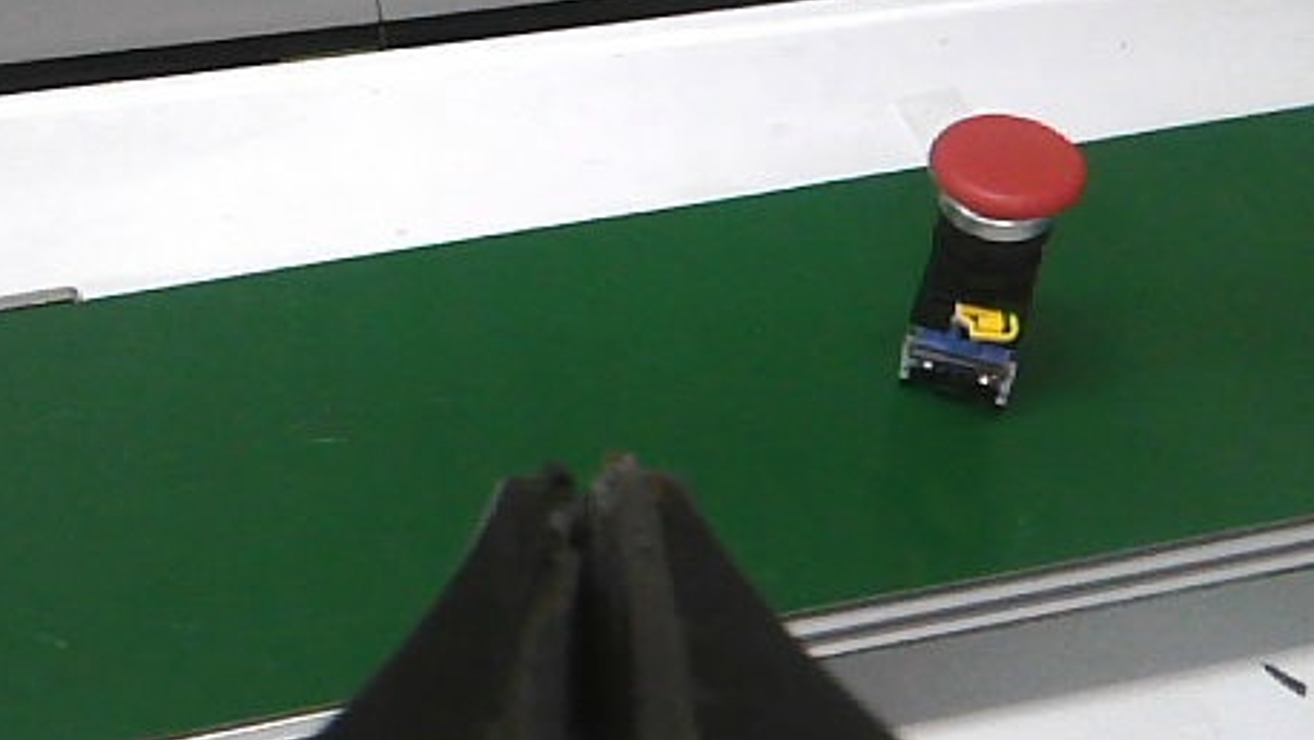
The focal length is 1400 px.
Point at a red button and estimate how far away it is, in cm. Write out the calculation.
Location: (999, 164)
Edges: (930, 167), (1085, 167)
Size in pixels = 1085 - 930 = 155 px
Real size: about 3.7 cm
Depth = focal length * real size / size in pixels = 1400 * 3.7 / 155 = 33.4 cm
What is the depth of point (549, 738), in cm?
8.0
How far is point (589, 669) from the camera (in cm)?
10.6
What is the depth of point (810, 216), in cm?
44.5
